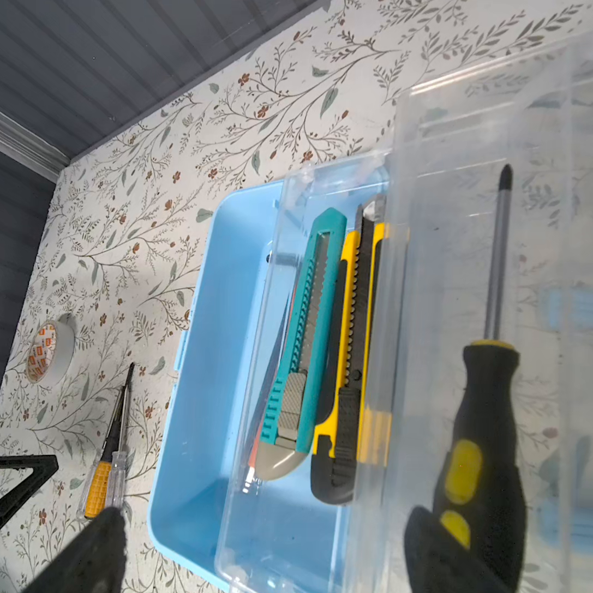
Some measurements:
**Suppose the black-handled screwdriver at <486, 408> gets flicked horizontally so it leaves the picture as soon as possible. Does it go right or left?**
right

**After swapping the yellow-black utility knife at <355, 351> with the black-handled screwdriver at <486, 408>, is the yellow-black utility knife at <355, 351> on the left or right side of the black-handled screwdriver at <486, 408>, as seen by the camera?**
right

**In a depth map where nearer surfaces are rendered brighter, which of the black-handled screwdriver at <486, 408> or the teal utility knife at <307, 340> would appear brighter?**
the black-handled screwdriver

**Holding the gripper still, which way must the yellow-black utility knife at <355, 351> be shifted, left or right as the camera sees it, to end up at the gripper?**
left

